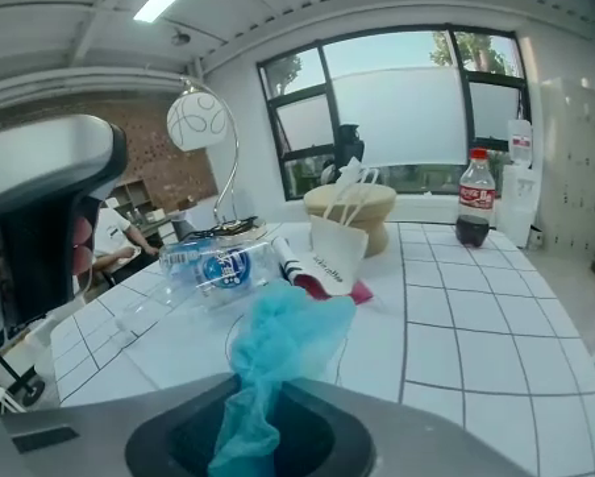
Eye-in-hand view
What's the range from the camera to pixel (374, 382)? Round it. Don't use digits. Answer: Thirteen centimetres.
Camera distance of pixel (292, 231)? Round it. Don't use digits. Answer: Forty-nine centimetres.
What is the range offset of pixel (306, 168) behind pixel (124, 111)? Round it. Don't use digits. Answer: One hundred thirty centimetres.
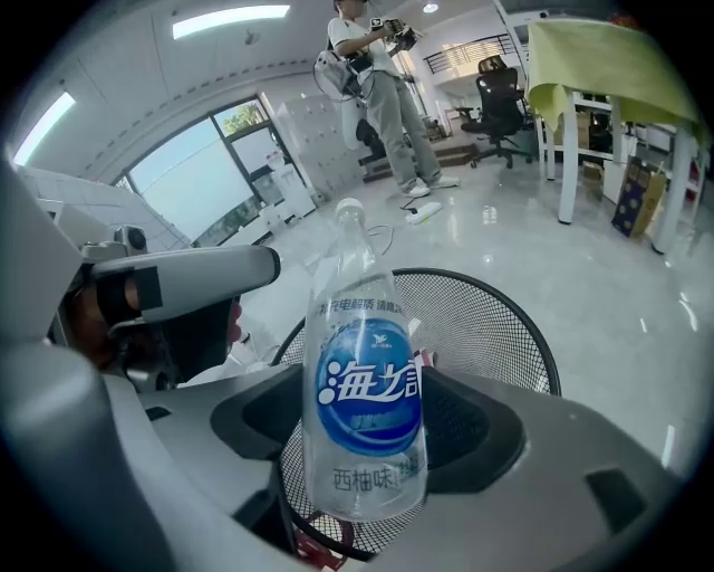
What's the range from the camera to pixel (241, 160)? Round it. Don't use digits. Answer: Two hundred fourteen centimetres.
Camera distance of pixel (436, 170)? Round it. Don't use digits. Answer: One hundred five centimetres.
What is the range offset of pixel (206, 241) behind pixel (395, 152)? Round it. Don't use digits. Answer: One hundred twenty-three centimetres.
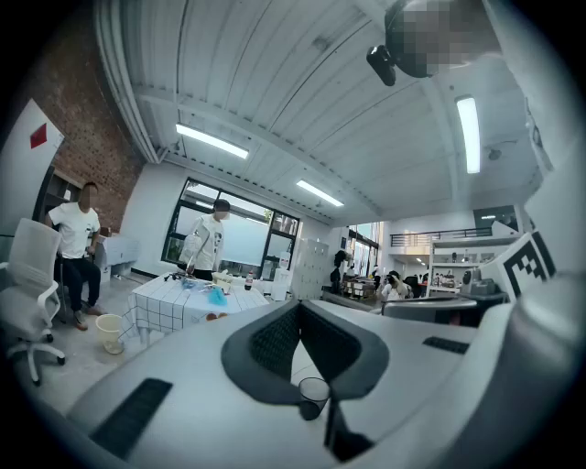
What's the range from the camera to pixel (323, 163)? Round it. Don't use digits. Answer: Two hundred twenty-seven centimetres.
Camera distance of pixel (228, 230)? Round it. Don't use digits. Answer: Three hundred forty-seven centimetres.
What is the range offset of pixel (222, 259) behind pixel (216, 228)? Round it. Don't use digits. Answer: One hundred seventy-nine centimetres.
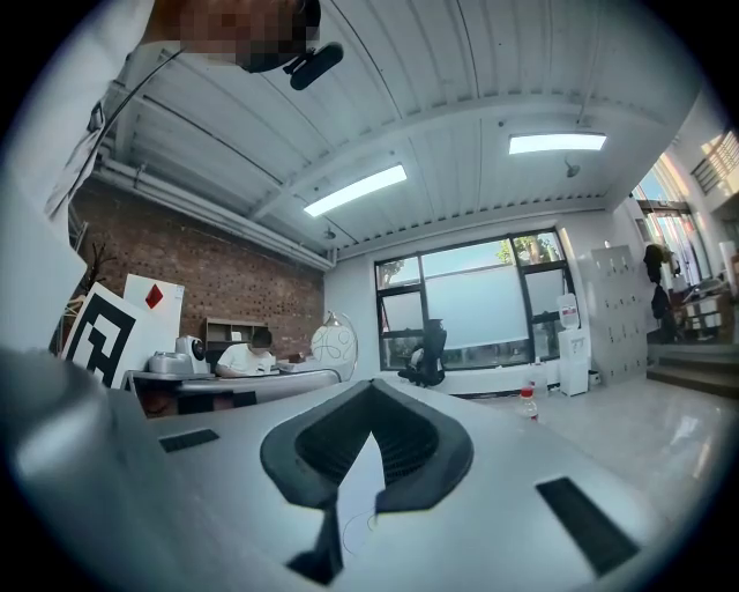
What's the range from the camera to pixel (289, 331)? Round it. Don't use digits. Answer: Two hundred seventy-one centimetres.
Camera distance of pixel (383, 208)? Round it. Don't use digits. Answer: Two hundred forty centimetres.
